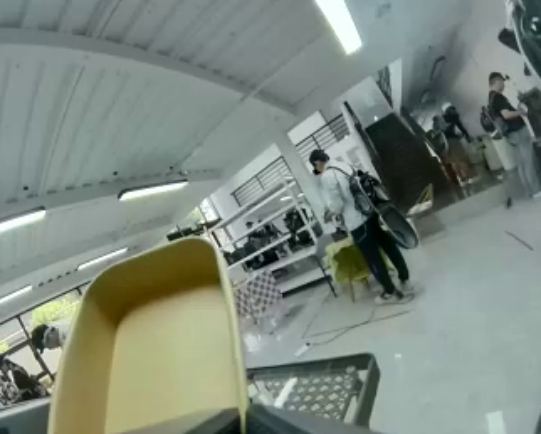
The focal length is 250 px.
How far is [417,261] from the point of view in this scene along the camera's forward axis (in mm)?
3012

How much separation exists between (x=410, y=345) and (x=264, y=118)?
12.704 ft

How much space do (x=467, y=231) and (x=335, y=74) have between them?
305.8 cm

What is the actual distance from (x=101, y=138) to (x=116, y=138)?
191 mm

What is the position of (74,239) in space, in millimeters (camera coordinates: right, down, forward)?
(-3481, 245, 3782)

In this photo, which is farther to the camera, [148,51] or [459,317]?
[148,51]

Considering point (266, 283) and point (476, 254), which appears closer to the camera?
point (476, 254)

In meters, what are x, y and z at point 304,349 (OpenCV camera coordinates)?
(0.361, 1.263, 2.228)

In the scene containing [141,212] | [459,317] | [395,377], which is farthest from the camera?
[141,212]

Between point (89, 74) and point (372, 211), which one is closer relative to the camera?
point (89, 74)

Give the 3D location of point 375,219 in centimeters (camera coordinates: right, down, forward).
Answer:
(100.3, 0.0, 239.1)

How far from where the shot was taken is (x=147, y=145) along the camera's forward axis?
302.8 cm

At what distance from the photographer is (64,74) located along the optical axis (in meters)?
1.48

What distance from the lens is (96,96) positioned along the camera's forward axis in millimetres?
1873

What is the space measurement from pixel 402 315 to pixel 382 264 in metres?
0.51

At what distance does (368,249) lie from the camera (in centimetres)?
234.1

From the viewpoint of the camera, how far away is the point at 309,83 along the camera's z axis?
394.5cm

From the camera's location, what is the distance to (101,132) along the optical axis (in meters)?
2.28

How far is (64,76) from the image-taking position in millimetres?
1489

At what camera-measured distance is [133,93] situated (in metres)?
2.14

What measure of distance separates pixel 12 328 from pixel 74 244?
8.709ft

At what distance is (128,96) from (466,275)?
3.53 meters

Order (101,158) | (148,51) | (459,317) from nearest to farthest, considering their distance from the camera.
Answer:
1. (459,317)
2. (148,51)
3. (101,158)
